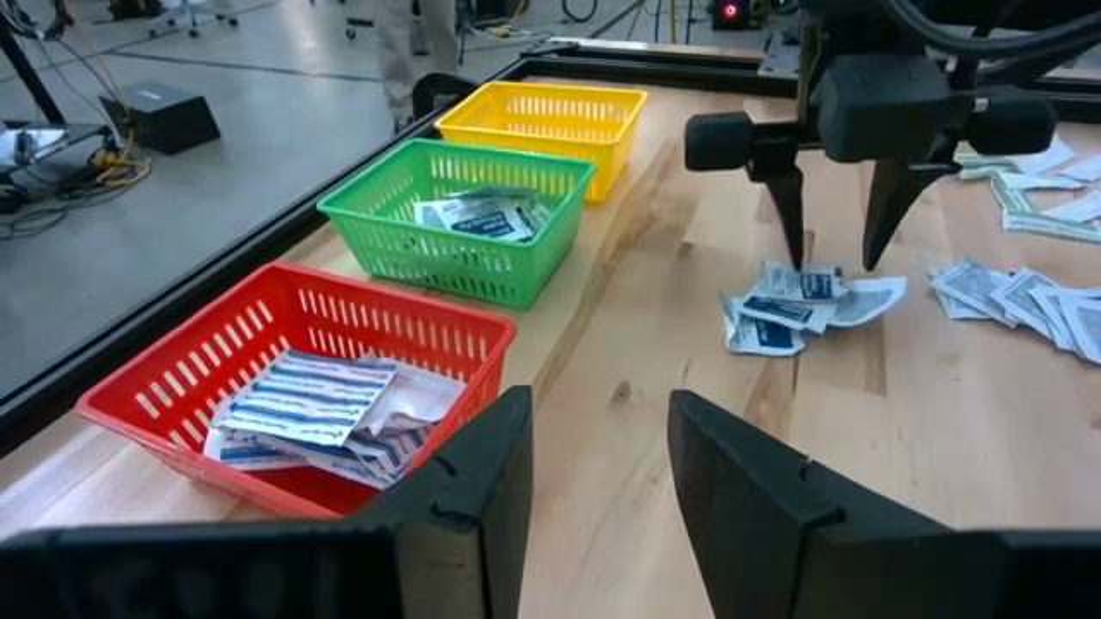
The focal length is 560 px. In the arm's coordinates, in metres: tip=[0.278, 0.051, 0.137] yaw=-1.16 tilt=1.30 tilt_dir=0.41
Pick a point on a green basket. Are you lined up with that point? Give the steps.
Green basket: pixel (479, 267)
Where the gripper would land if lowered straight down: below the picture
Offset right in the picture ≈ -0.057 m
Offset up in the picture ≈ 0.207 m
Picture right, in the arm's axes = (cos(yaw), sin(yaw)) = (cos(-1.16), sin(-1.16)) = (0.399, -0.917)
Picture up, in the arm's axes = (-sin(yaw), cos(yaw)) = (0.917, 0.399)
Move = offset right * picture right + offset up * picture up = -0.057 * (0.399, -0.917) + 0.207 * (0.917, 0.399) = (0.167, 0.135) m
Target = tip + move = (0.278, 0.051) + (0.167, 0.135) = (0.445, 0.186) m
Distance to move = sqrt(0.167^2 + 0.135^2) = 0.215 m
Lined up (within 0.02 m)? 0.215 >= 0.02, so no
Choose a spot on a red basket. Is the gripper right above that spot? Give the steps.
Red basket: pixel (296, 308)
Where the gripper would land if lowered straight down: below the picture
Offset right in the picture ≈ -0.153 m
Offset up in the picture ≈ 0.171 m
Picture right, in the arm's axes = (cos(yaw), sin(yaw)) = (cos(-1.16), sin(-1.16)) = (0.399, -0.917)
Picture up, in the arm's axes = (-sin(yaw), cos(yaw)) = (0.917, 0.399)
Move = offset right * picture right + offset up * picture up = -0.153 * (0.399, -0.917) + 0.171 * (0.917, 0.399) = (0.096, 0.209) m
Target = tip + move = (0.278, 0.051) + (0.096, 0.209) = (0.374, 0.260) m
Distance to move = sqrt(0.096^2 + 0.209^2) = 0.230 m
Lined up (within 0.02 m)? 0.230 >= 0.02, so no
